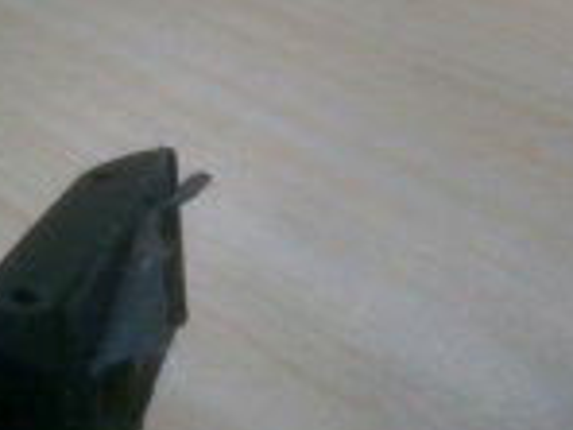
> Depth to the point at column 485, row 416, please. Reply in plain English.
Along the camera's viewing axis, the point at column 485, row 416 is 126 millimeters out.
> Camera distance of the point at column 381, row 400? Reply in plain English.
From the viewpoint of this photo, the point at column 381, row 400 is 130 millimeters away.
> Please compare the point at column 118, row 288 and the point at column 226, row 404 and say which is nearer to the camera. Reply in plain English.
When the point at column 118, row 288 and the point at column 226, row 404 are compared by distance to the camera, the closer is the point at column 118, row 288.
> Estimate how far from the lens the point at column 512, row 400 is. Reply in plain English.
As far as I can tell, the point at column 512, row 400 is 127 millimeters from the camera.
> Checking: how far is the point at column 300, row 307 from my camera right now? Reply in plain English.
The point at column 300, row 307 appears at a camera distance of 140 millimeters.
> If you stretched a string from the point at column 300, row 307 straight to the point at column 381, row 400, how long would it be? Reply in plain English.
The point at column 300, row 307 and the point at column 381, row 400 are 20 millimeters apart.
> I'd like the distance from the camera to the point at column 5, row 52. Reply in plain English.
Measured from the camera, the point at column 5, row 52 is 179 millimeters away.
